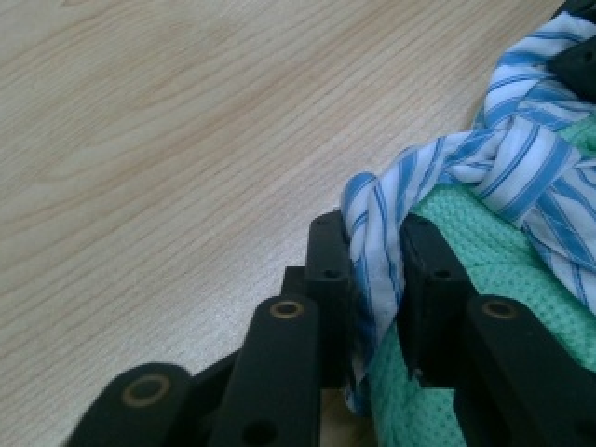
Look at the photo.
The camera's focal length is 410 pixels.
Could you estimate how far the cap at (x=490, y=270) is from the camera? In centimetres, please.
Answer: About 8.8 centimeters
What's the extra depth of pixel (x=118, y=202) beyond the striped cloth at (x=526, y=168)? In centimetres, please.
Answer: About 3.5 centimeters
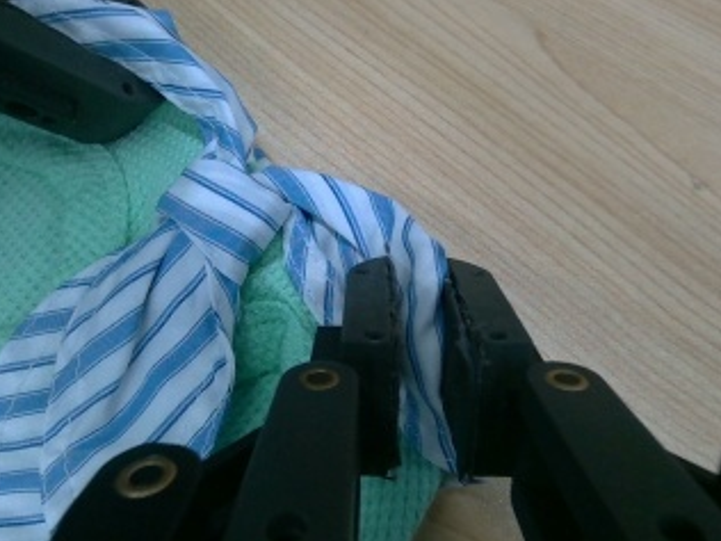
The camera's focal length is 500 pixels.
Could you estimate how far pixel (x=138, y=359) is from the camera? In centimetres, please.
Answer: About 9.3 centimeters
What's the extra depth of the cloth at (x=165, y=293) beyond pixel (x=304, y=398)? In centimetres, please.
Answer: About 3.7 centimeters
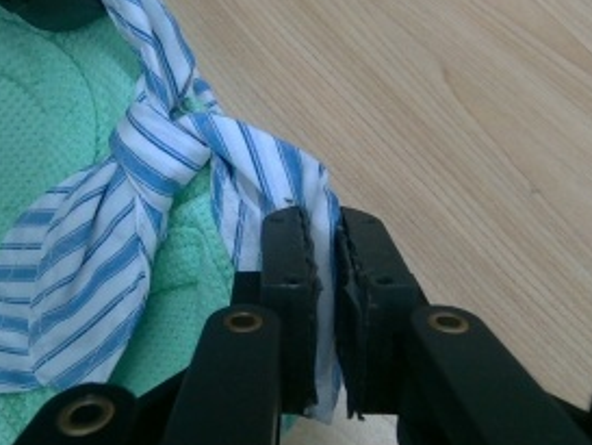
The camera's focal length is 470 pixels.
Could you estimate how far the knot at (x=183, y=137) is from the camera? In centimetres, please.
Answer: About 9.3 centimeters
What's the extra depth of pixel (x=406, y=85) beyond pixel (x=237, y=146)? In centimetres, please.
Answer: About 9.0 centimeters
